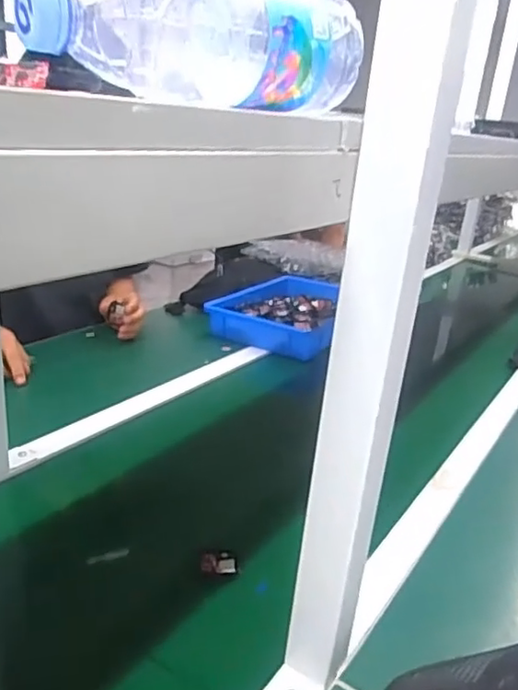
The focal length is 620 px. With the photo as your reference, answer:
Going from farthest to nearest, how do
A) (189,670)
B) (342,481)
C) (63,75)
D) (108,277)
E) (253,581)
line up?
(108,277)
(253,581)
(189,670)
(342,481)
(63,75)

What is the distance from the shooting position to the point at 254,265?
1471 mm

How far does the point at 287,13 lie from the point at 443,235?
6.713 ft

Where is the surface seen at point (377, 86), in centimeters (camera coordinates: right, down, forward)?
(6.6, -14.2, 35.2)

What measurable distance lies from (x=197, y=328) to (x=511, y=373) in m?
0.647

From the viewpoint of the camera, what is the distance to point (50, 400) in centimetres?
113.1

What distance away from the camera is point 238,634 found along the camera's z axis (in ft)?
1.710

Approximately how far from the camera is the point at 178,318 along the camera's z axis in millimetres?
1374

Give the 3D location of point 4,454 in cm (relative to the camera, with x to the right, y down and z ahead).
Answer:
(-29.7, 12.7, 71.5)

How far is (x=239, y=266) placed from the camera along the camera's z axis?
1452 mm

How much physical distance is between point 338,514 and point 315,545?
0.036m

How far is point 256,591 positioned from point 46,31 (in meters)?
0.484

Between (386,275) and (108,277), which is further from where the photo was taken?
(108,277)

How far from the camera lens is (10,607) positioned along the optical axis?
2.473 feet

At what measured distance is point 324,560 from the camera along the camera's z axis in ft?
1.481

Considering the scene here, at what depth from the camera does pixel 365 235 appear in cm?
37.5

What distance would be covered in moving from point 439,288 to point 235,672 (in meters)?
2.089

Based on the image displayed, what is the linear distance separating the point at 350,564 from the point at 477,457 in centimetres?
50.9

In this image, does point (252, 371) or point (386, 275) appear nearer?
point (386, 275)

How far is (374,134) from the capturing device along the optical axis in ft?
1.175

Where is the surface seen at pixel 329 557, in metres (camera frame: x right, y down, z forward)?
(0.052, 0.156, 0.448)

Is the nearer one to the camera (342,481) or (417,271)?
(417,271)

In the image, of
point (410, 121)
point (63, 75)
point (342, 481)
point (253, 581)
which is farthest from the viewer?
point (253, 581)
